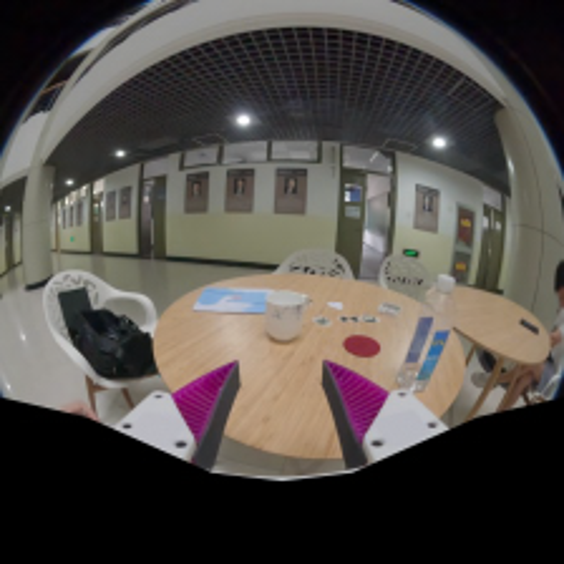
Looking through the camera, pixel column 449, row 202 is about 11.2 feet away.
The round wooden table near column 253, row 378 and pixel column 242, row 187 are 13.7 feet apart.
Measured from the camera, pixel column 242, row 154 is 12.5 feet away.
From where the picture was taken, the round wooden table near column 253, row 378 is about 1.2 feet away.
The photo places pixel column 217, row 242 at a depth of 14.1 feet.
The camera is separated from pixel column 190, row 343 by 1.5 feet.
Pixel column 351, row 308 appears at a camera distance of 2.3 feet.
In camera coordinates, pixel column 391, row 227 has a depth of 12.4 feet.
